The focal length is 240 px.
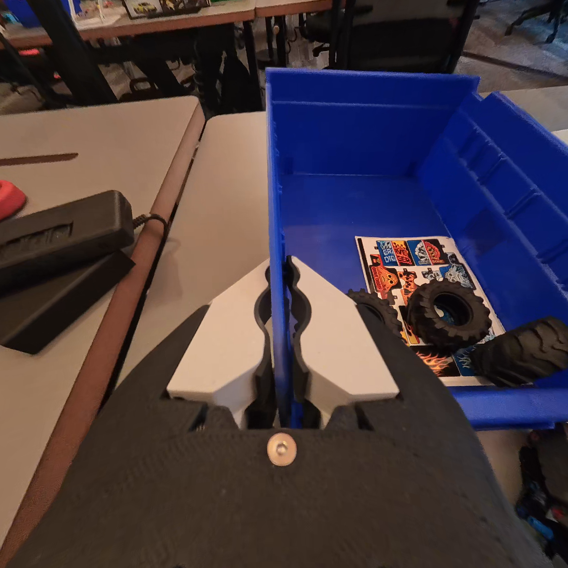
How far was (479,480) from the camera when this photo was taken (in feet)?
0.16

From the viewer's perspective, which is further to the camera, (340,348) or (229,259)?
(229,259)

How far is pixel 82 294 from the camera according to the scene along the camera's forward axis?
19.4 cm

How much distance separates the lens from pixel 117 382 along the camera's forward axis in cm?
20.4

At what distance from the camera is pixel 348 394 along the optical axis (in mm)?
63

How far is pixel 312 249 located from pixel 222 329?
17.2 centimetres

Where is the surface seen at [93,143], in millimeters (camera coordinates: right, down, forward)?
(-291, -215, 363)

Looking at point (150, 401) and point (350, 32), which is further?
point (350, 32)

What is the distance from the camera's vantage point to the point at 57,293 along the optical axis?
0.600 ft

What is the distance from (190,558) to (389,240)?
0.862 feet

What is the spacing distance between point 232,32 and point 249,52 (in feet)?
0.67

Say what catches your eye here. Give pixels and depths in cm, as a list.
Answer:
- sticker sheet (399,255): 24.0 cm
- black power adapter (61,230): 18.9 cm
- blue bin (273,190): 13.1 cm
- partly built chassis (547,491): 13.7 cm

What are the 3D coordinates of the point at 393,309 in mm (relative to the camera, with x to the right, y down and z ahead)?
(83, 20, 182)

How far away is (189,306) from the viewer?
0.778 feet

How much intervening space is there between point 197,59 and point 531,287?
2.10 m

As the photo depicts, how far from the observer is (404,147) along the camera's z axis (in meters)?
0.28

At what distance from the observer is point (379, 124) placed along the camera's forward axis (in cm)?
25.9

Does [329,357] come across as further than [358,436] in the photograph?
Yes
